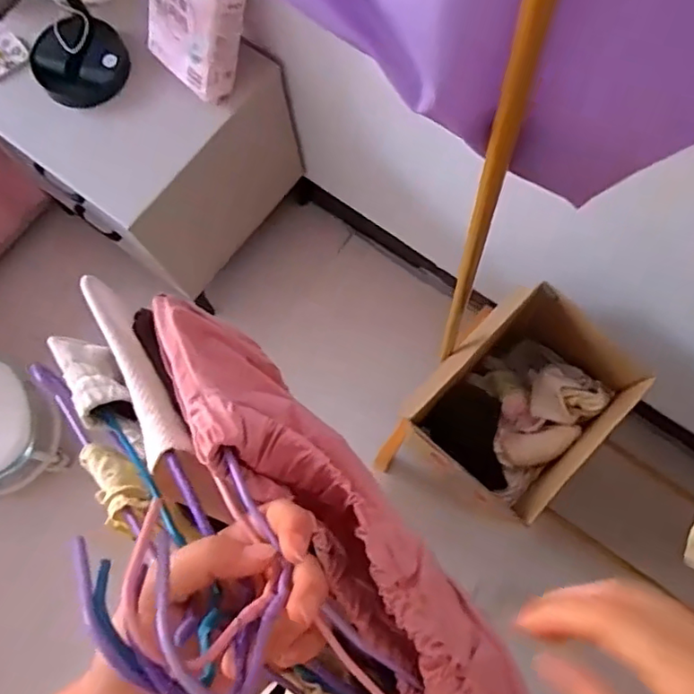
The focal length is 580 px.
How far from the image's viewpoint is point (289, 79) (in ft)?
4.162

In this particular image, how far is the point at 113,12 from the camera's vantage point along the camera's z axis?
3.710ft

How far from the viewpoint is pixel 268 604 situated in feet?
0.733

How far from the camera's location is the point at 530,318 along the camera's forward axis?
3.575 ft

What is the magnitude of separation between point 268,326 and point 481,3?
124.8 centimetres

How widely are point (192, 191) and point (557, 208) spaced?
644 millimetres

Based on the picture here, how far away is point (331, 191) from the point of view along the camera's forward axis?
1.430m

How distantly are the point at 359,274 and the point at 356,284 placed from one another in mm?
30

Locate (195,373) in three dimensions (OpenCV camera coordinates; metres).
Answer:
(-0.082, 0.015, 0.321)

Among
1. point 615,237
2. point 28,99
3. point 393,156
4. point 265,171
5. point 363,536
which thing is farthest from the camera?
point 393,156

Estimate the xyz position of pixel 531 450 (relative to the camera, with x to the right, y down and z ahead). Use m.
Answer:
(0.332, 0.187, 1.011)

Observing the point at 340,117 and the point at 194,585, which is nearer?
the point at 194,585

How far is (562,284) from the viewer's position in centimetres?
92.1

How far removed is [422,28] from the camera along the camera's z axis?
41.3 cm

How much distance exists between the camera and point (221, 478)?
11.34 inches

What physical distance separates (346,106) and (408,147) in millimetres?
174

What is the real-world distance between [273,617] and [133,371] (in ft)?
0.563

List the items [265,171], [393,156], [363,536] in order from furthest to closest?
[393,156], [265,171], [363,536]

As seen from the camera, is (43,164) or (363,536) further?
(43,164)

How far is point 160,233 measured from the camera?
110.4 cm

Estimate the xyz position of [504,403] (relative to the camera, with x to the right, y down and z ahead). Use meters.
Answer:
(0.292, 0.106, 1.049)

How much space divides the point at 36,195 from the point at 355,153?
0.748 meters

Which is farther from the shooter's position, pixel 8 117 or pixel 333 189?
pixel 333 189
